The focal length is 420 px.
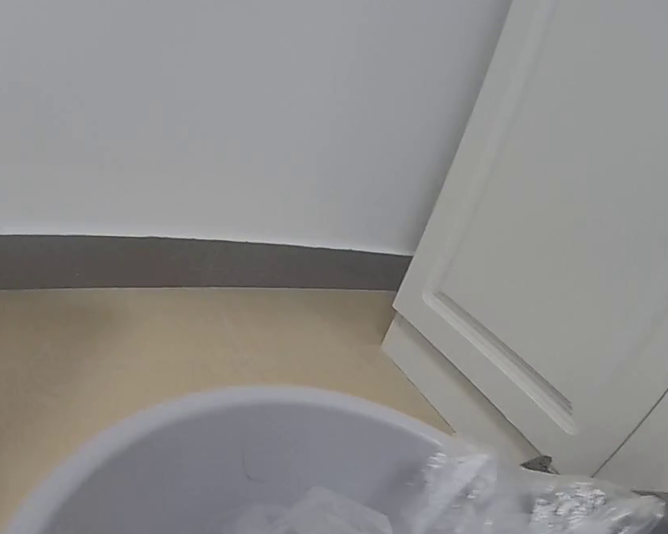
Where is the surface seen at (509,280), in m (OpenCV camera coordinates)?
(0.228, 0.012, 0.529)

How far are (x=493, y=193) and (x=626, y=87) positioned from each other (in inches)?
8.32

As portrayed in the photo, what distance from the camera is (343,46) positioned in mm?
658

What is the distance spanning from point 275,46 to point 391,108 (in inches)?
9.80

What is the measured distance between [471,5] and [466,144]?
0.35m

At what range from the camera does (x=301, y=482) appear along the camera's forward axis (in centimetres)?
19.3

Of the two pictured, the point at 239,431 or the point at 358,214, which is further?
the point at 358,214

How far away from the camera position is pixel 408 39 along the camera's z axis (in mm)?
707

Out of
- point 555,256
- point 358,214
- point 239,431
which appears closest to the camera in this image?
point 239,431

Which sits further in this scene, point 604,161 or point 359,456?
point 604,161

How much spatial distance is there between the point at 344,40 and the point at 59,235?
542mm

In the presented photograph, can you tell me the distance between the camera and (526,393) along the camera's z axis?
0.49 meters

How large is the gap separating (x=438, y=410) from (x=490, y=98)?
0.46 meters

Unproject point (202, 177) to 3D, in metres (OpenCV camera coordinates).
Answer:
(-0.206, -0.147, 0.646)

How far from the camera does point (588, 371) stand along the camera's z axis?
42.9cm

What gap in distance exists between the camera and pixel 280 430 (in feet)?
0.61

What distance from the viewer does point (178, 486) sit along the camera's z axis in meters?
0.15

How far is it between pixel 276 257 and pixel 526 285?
1.475 ft

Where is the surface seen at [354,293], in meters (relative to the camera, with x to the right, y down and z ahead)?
(0.045, 0.057, 0.924)

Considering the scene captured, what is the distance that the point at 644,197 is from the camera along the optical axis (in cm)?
39.2

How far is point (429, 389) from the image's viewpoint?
642 millimetres

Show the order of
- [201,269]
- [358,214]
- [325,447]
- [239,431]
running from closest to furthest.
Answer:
1. [239,431]
2. [325,447]
3. [201,269]
4. [358,214]

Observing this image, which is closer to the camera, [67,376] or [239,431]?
[239,431]
